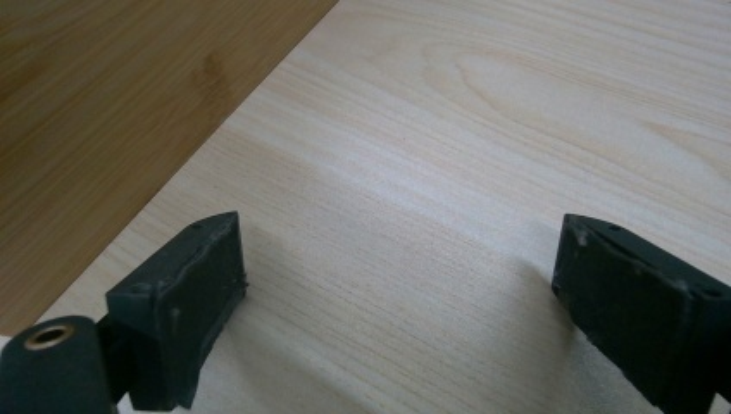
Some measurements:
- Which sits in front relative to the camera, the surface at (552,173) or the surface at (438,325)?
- the surface at (438,325)
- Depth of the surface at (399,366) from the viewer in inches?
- 4 inches
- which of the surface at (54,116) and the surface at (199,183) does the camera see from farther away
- the surface at (199,183)
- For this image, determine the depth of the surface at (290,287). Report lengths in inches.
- 4 inches
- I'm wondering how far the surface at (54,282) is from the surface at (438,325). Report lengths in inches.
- 4 inches
